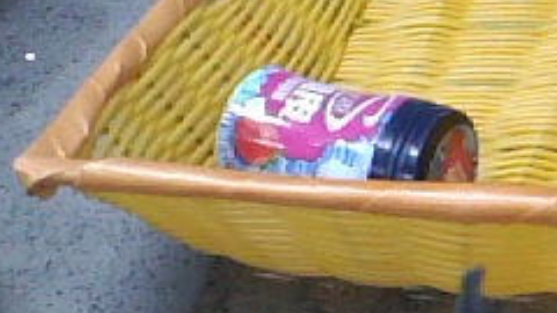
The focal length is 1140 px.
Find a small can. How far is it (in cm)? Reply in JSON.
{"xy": [288, 121], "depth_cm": 37.2}
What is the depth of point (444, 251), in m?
0.33
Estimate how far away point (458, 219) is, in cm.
30.8
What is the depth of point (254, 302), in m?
0.38
